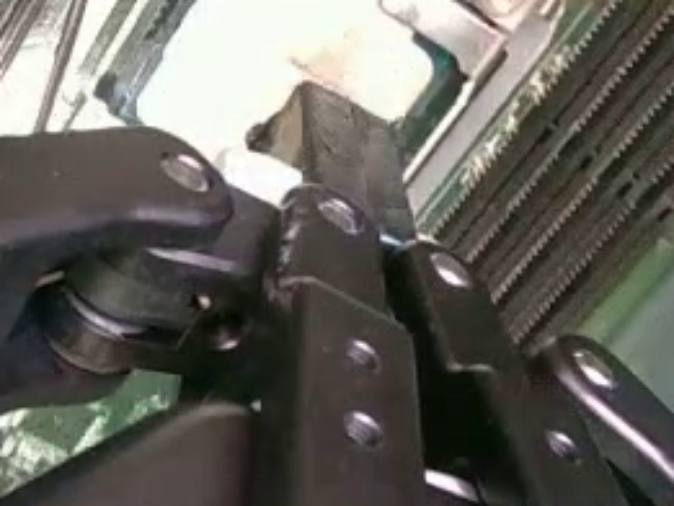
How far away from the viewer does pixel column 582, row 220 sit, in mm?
around 210 mm

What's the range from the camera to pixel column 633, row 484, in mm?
around 112 mm

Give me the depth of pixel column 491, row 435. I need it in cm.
around 9.7 cm

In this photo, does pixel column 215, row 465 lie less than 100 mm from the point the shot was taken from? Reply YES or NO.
YES

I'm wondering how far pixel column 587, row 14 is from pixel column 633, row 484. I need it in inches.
around 4.2 in

